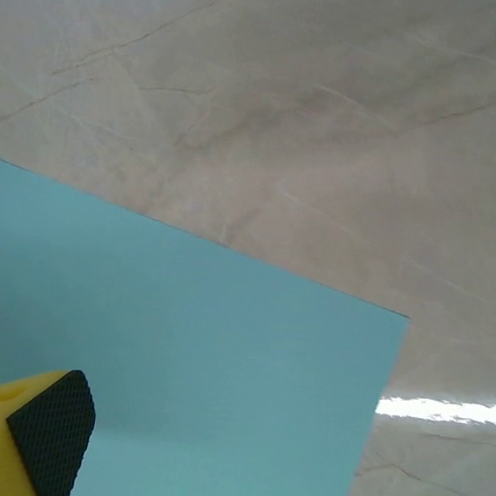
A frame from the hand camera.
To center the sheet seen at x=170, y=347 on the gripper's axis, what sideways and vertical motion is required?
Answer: You'd move 52 millimetres left and 46 millimetres down.
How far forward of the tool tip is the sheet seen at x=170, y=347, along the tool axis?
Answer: 65 millimetres along the approach axis.
